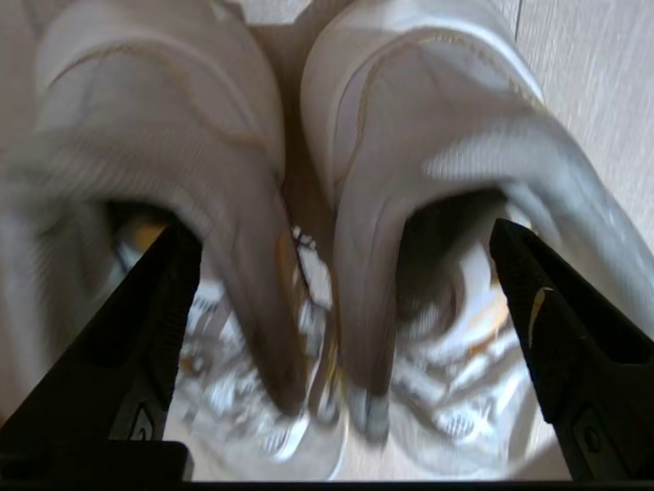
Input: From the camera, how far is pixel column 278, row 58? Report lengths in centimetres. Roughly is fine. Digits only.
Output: 22
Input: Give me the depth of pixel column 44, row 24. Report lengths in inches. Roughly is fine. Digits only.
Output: 8
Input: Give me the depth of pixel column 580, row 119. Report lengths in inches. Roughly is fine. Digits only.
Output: 10
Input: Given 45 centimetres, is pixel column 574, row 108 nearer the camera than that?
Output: Yes.
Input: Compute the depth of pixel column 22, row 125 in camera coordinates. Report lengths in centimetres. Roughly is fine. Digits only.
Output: 23
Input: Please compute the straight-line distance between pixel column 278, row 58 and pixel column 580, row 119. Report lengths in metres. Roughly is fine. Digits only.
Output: 0.17
